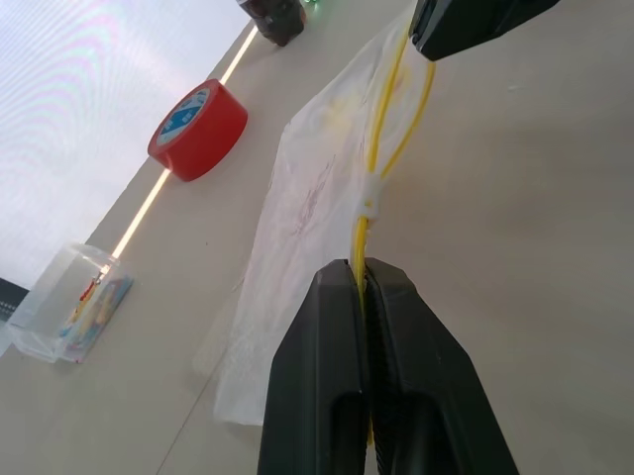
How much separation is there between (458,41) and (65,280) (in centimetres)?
44.0

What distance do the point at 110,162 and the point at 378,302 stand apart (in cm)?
75.6

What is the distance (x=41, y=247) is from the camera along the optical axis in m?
0.669

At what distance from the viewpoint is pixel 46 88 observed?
61.9 cm

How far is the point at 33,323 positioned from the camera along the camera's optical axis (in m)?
0.392

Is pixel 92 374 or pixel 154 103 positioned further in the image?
pixel 154 103

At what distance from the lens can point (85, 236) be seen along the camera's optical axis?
0.714m

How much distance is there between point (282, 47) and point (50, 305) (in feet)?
1.364

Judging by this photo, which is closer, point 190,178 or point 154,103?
point 190,178

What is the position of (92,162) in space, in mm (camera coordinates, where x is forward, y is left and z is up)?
(685, 397, 136)

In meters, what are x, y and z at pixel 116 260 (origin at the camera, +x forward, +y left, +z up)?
(0.408, 0.211, -0.022)

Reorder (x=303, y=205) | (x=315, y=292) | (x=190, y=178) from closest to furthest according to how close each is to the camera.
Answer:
(x=315, y=292), (x=303, y=205), (x=190, y=178)

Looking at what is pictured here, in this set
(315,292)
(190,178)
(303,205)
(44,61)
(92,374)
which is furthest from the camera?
(44,61)

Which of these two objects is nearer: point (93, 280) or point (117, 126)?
point (93, 280)

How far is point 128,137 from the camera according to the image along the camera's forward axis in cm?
71.2

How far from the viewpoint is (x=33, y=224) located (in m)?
0.652

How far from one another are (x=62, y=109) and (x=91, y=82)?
0.066 meters

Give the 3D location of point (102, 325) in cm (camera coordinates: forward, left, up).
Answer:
(37.7, 20.9, -8.4)

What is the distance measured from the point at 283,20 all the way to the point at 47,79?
1.374 ft

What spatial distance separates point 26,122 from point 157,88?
8.68 inches

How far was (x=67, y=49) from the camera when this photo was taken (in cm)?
62.6

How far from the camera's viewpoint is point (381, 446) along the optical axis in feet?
0.221

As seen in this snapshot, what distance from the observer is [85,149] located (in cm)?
67.2
